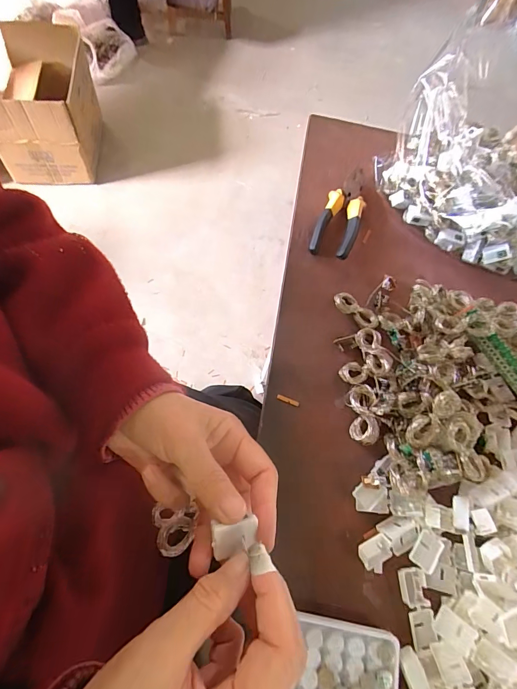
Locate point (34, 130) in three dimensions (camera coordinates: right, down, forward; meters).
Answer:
(-0.710, -0.678, 1.156)

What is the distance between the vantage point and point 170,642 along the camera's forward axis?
0.163 meters

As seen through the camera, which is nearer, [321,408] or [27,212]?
[27,212]

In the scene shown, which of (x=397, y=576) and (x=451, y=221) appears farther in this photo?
(x=451, y=221)

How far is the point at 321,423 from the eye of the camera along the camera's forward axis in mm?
348

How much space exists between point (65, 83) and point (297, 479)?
1755 mm

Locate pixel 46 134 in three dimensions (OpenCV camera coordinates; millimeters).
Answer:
(-681, -673, 1171)

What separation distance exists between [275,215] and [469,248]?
3.477ft

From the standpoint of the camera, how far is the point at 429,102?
15.03 inches

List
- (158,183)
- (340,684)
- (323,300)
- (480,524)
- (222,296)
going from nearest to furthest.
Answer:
1. (340,684)
2. (480,524)
3. (323,300)
4. (222,296)
5. (158,183)

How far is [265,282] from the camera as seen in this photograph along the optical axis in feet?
4.167

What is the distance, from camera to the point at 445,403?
1.055ft

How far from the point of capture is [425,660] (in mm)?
279

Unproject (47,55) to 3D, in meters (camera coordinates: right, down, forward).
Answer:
(-0.794, -1.085, 1.371)

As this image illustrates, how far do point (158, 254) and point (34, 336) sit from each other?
1133 mm

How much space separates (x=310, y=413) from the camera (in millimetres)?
350

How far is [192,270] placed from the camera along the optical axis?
128.5 cm

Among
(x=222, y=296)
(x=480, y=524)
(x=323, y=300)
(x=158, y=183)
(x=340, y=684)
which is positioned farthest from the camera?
(x=158, y=183)

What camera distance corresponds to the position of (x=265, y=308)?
4.004 feet

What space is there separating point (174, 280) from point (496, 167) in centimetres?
101.6

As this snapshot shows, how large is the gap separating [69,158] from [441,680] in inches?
60.79

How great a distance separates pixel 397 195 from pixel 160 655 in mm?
470

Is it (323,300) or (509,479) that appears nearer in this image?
(509,479)
